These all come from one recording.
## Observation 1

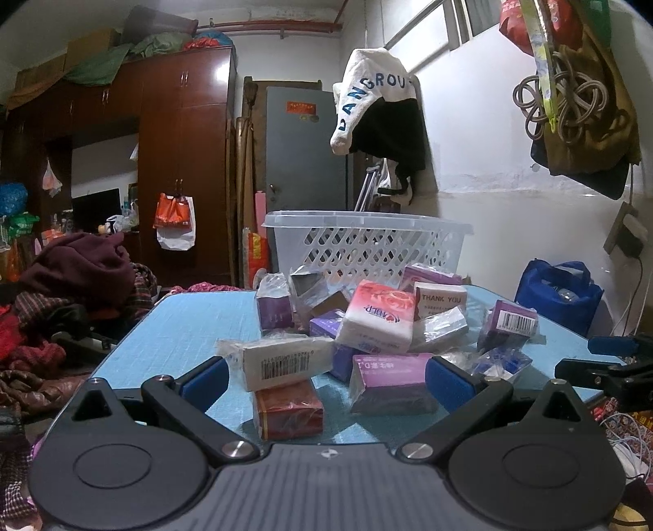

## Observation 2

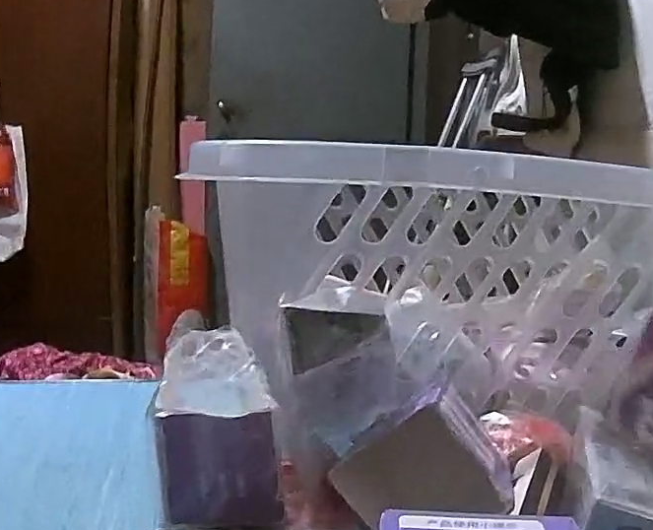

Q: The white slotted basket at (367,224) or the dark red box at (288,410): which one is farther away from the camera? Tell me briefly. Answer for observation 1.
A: The white slotted basket, I'd say.
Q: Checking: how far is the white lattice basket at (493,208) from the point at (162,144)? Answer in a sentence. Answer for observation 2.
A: It's about 250.5 centimetres.
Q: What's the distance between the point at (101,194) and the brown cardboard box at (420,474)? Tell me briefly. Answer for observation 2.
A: 226.4 centimetres
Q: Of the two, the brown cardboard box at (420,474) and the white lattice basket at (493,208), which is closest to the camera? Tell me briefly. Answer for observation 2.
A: the brown cardboard box
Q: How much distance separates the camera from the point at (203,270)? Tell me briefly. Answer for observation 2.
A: Close to 262.7 centimetres.
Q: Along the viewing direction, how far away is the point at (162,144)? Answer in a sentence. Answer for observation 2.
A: Its depth is about 264.0 centimetres.
